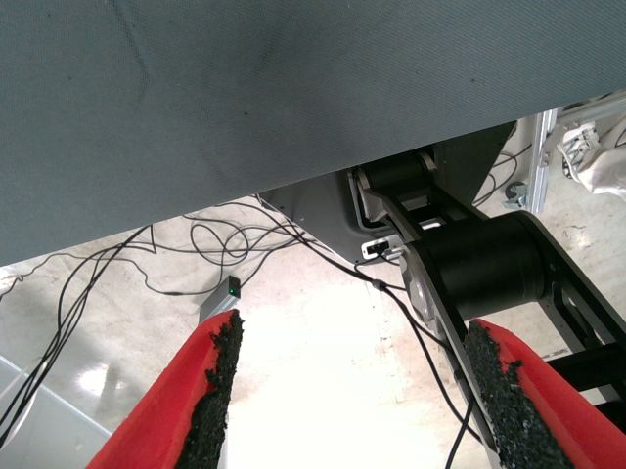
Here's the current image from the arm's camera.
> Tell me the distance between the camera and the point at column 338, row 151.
183 millimetres
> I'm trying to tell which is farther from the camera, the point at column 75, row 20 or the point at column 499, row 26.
the point at column 499, row 26
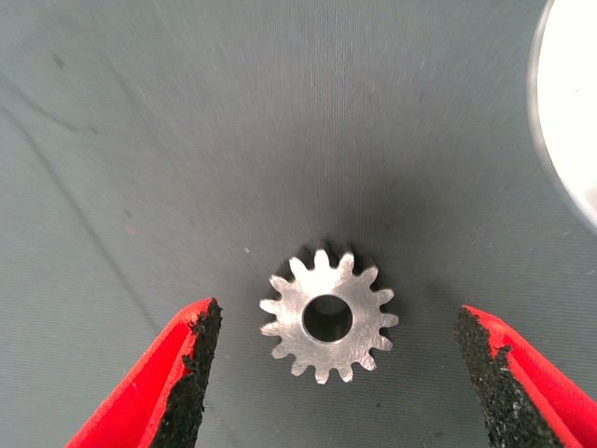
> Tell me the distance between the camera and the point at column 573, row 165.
116 millimetres
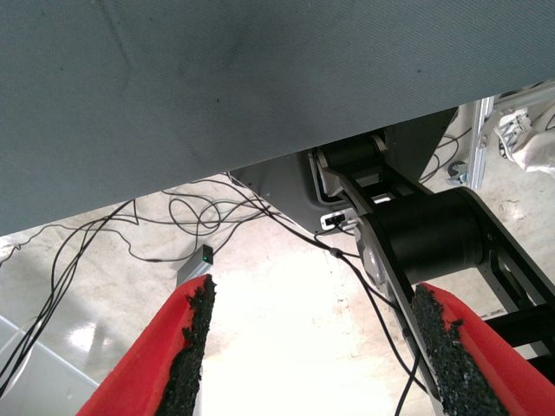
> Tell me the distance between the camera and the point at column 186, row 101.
161 millimetres
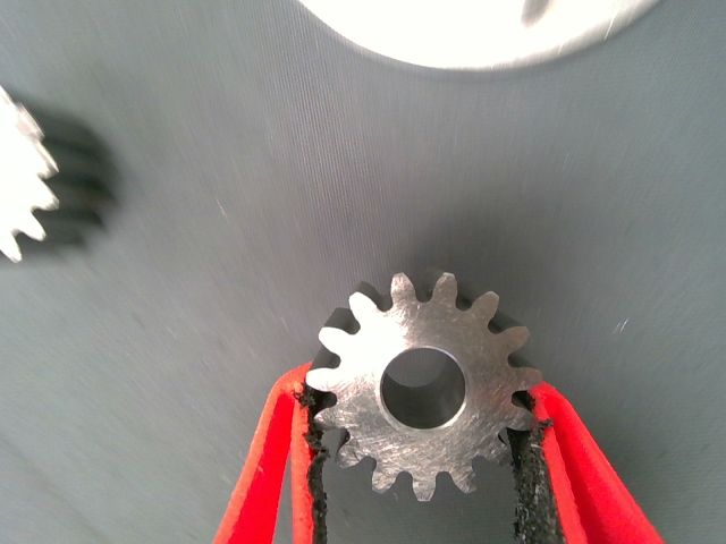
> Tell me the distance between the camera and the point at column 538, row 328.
121 millimetres
